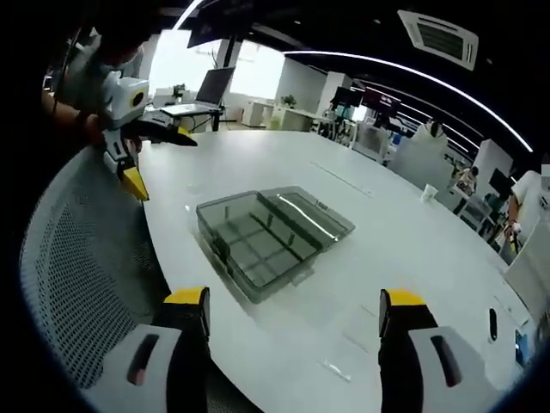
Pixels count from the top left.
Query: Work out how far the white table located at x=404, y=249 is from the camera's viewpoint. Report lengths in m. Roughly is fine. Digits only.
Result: 0.36
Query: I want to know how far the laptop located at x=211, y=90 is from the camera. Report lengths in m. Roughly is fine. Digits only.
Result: 0.77
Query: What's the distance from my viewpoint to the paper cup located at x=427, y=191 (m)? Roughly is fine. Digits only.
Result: 0.70
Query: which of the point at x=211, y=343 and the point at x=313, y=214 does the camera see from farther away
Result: point at x=313, y=214
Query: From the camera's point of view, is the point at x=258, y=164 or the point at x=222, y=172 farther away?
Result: point at x=258, y=164
